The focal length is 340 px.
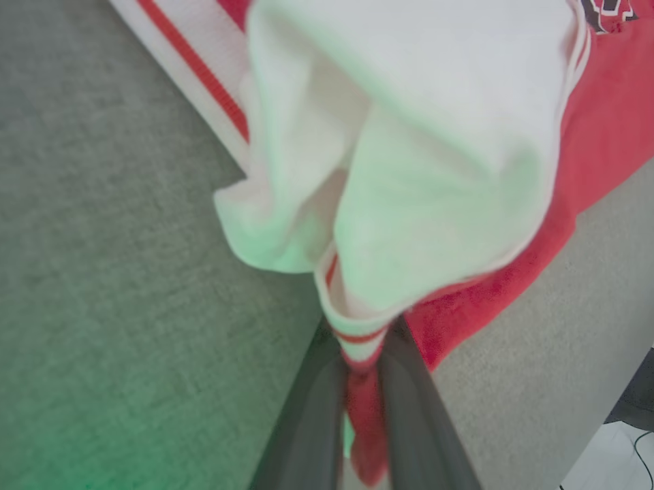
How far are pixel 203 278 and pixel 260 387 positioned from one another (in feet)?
0.111

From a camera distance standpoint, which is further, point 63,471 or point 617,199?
point 617,199

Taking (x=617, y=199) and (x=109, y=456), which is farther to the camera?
(x=617, y=199)

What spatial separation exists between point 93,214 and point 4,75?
3.3cm

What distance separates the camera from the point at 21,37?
7.4cm

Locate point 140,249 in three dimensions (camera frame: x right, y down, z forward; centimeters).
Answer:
(-4.3, 0.1, 8.3)

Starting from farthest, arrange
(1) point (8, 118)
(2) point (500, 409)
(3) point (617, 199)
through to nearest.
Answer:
(3) point (617, 199) > (2) point (500, 409) > (1) point (8, 118)

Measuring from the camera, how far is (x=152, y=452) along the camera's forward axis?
3.34 inches

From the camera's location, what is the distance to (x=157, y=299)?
0.277 ft

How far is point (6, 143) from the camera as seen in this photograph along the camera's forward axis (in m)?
0.073

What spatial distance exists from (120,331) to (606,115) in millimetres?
234

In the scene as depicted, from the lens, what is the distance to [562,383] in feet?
0.531

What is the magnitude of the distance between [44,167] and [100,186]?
11 mm

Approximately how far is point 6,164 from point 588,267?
0.233 metres

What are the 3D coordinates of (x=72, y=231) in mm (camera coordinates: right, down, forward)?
(-55, -3, 78)

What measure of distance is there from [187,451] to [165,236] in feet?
0.177

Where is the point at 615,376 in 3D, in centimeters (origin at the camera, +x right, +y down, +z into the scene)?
(18.5, 8.5, 19.3)

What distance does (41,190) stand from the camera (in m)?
0.076

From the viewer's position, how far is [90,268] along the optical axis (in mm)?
79

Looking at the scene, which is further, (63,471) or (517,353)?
(517,353)

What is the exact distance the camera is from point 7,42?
0.240 ft

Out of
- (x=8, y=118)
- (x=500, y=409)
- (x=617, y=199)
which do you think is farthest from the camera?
(x=617, y=199)

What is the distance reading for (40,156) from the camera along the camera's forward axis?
76 mm
